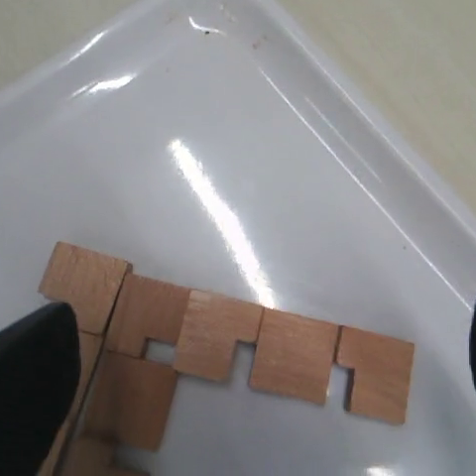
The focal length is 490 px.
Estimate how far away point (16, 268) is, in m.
0.168
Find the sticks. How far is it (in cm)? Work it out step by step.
Pixel: (273, 351)
Edge pixels: (285, 396), (303, 317)
Size in pixels = √((303 − 285)² + (396 − 317)²) = 81 px
True size ≈ 2.5 cm
Depth = focal length × true size ÷ size in pixels = 490 × 2.5 ÷ 81 = 15.1 cm
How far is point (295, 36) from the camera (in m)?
0.193
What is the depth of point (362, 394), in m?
0.157
